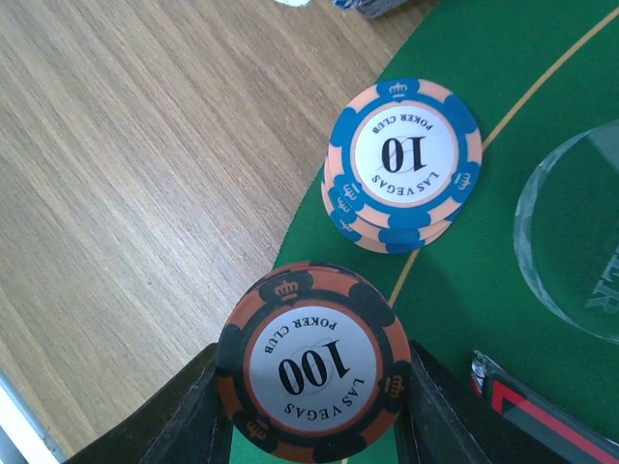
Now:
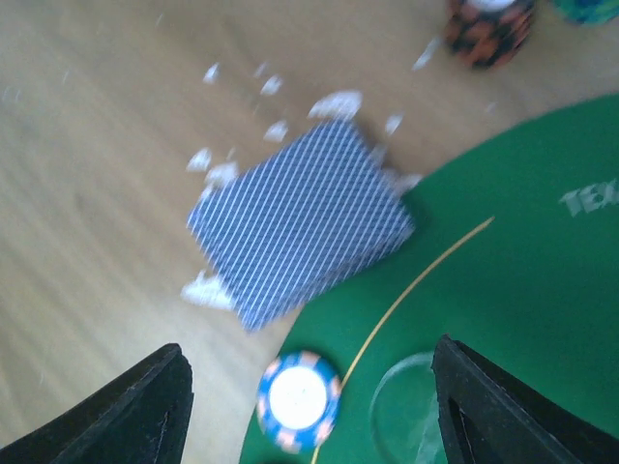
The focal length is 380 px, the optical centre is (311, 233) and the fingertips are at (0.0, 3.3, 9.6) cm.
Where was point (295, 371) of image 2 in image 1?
[410, 103]
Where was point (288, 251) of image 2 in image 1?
out of view
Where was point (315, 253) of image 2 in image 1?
out of view
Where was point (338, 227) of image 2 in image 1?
out of view
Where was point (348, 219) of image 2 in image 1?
out of view
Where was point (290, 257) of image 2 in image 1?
out of view
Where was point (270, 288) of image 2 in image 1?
out of view
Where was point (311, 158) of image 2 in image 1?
out of view
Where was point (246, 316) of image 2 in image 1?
out of view
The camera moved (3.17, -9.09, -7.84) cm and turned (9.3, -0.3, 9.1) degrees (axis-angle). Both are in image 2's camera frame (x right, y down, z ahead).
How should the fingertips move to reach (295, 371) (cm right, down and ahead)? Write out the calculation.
Match in image 1: (410, 103)
Lens distortion: small
Corrected for the turn = (410, 103) rotated by (-9.3, 0.3, -9.1) degrees = (392, 155)
Parallax in y = 155 − 371 = -216 px
Pixels from centre = 155 − 233 = -78 px
Depth = (focal length × move down − pixels from centre × move ahead) ÷ parallax = (380 × (-9.09) − (-78) × (-7.84)) ÷ (-216) = (-3454.2 − 611.52) ÷ (-216) = -4065.72 ÷ (-216) = 18.8 cm
Right of the camera = (x − centre x) × depth ÷ focal length = (295 − 311) × 18.8 ÷ 380 = -0.8 cm
Down from the camera = (y − centre y) × depth ÷ focal length = (371 − 233) × 18.8 ÷ 380 = 6.8 cm
Offset = (right, down, depth) − fingertips = (-0.8, 6.8, 18.8) − (0.0, 3.3, 9.6) = (-0.8, 3.5, 9.2) cm
Would the fingertips close on that exact spot? no
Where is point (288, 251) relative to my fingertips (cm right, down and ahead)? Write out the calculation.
Match in image 1: out of view, so can't triangulate
Depth ≈ 17.8 cm
Right of the camera = (x − centre x) × depth ÷ focal length = (288 − 311) × 17.8 ÷ 380 = -1.1 cm
Down from the camera = (y − centre y) × depth ÷ focal length = (251 − 233) × 17.8 ÷ 380 = 0.8 cm
Offset = (right, down, depth) − fingertips = (-1.1, 0.8, 17.8) − (0.0, 3.3, 9.6) = (-1.1, -2.5, 8.2) cm
Would the fingertips close on that exact spot? no
